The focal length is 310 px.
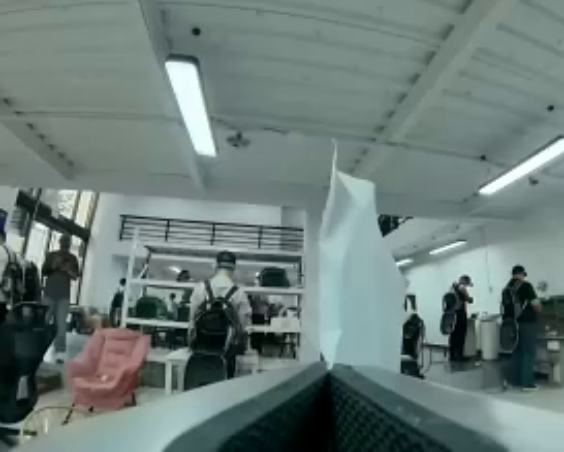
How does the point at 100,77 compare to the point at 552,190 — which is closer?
the point at 100,77

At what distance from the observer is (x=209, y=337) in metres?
2.288

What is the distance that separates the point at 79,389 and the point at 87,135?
2.600 m

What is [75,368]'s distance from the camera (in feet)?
8.506

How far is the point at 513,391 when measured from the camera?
3.316 metres

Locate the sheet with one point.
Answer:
(356, 263)

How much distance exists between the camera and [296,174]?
155.82 inches

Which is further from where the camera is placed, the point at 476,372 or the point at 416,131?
the point at 476,372

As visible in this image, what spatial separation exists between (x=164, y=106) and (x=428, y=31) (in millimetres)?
2081

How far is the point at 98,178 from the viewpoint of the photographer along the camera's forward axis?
406.4cm

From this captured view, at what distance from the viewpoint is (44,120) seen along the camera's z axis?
114.76 inches

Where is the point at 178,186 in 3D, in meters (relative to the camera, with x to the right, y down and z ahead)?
(-1.402, -0.525, 4.164)

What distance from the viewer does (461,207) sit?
439.5cm

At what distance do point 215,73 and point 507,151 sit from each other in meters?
3.082

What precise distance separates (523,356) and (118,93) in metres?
5.631

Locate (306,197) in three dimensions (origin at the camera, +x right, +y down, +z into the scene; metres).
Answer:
(0.336, -0.397, 4.236)

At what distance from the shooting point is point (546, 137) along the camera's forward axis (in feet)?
8.106
